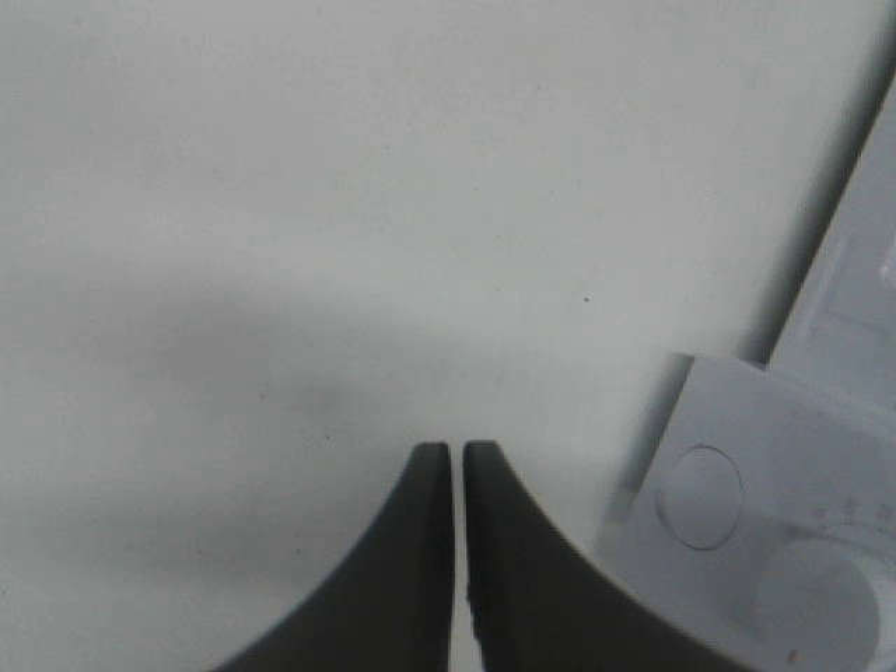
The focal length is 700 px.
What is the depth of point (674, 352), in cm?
27.9
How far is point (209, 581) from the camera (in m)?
0.240
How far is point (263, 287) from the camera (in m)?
0.214
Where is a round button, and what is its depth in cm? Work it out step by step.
Pixel: (707, 490)
Opposite edges: (675, 535), (731, 463)
Span in the image = √((731 − 675)² + (535 − 463)²) = 91 px
Actual span ≈ 3.1 cm
Depth = focal length × actual span ÷ span in the image = 700 × 3.1 ÷ 91 = 23.8 cm
